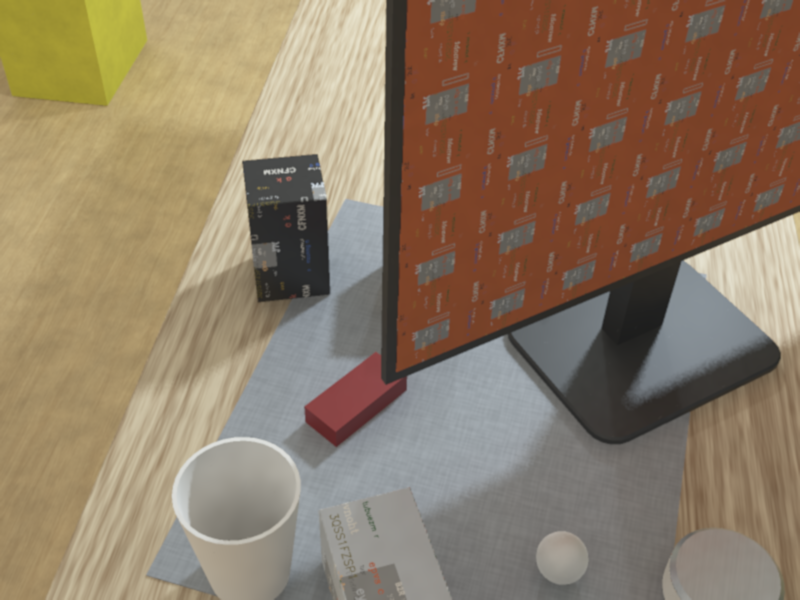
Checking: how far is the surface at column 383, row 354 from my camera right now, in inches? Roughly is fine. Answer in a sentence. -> Relative to the camera, the surface at column 383, row 354 sits at a depth of 30 in.
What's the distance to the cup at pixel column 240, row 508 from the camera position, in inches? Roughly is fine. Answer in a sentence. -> The camera depth at the cup at pixel column 240, row 508 is 31 in.
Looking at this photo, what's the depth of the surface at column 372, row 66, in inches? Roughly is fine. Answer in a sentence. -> The range from the camera to the surface at column 372, row 66 is 51 in.
